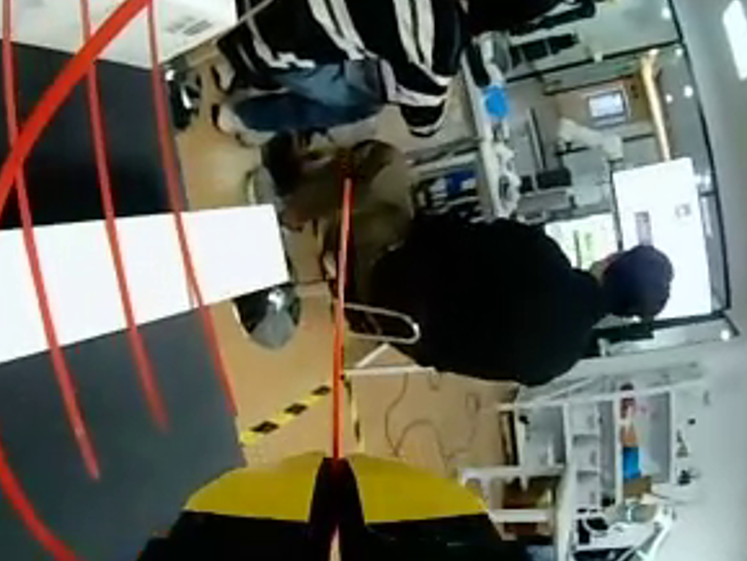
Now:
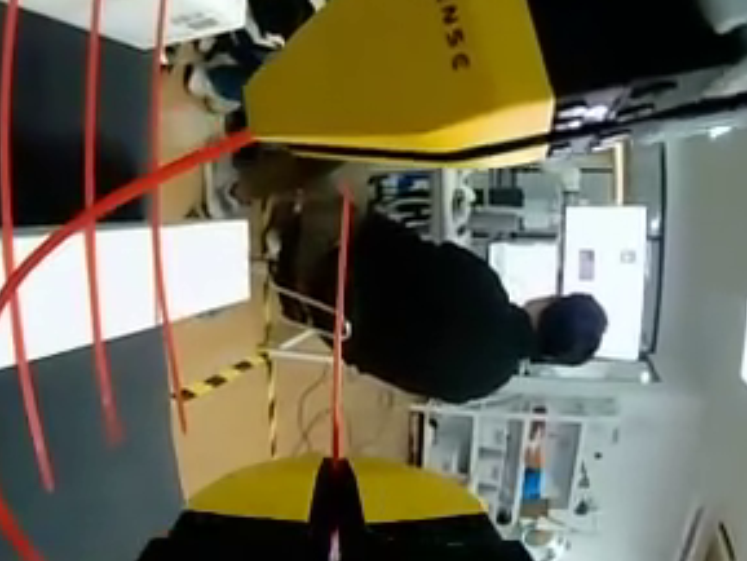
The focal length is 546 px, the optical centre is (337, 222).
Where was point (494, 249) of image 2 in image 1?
[551, 227]
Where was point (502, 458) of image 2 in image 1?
[598, 442]
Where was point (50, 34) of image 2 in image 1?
[55, 65]
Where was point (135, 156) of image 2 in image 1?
[155, 170]
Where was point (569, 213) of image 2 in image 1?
[617, 179]
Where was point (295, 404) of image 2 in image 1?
[382, 420]
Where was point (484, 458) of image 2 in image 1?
[580, 446]
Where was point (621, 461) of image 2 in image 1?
[716, 423]
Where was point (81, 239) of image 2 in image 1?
[101, 227]
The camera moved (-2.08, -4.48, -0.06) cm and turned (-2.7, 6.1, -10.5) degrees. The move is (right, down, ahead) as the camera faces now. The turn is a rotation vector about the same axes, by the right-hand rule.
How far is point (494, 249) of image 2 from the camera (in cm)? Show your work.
In image 1: (551, 227)
Lens distortion: too large to triangulate
Depth ≈ 216.0 cm
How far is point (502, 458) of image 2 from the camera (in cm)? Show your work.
In image 1: (598, 442)
Lens distortion: too large to triangulate
Depth ≈ 422.3 cm
